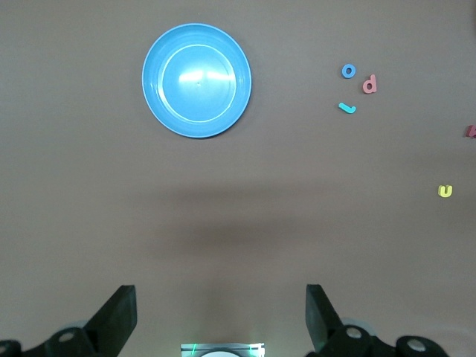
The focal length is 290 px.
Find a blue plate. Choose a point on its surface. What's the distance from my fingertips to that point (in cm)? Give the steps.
Where the fingertips would meet: pixel (222, 290), depth ≈ 16.4 cm
Blue plate: pixel (195, 71), depth ≈ 53.3 cm
Forward = object depth − fingertip depth = 53.3 − 16.4 = 36.9 cm
Right of the fingertips ≈ -7.2 cm
Down from the fingertips ≈ -26.7 cm
Total distance = √(forward² + right² + down²) = √(36.9² + (-7.2)² + (-26.7)²) = 46.1 cm
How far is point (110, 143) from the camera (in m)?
0.564
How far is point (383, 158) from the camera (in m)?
0.575
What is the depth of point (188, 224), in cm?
59.9
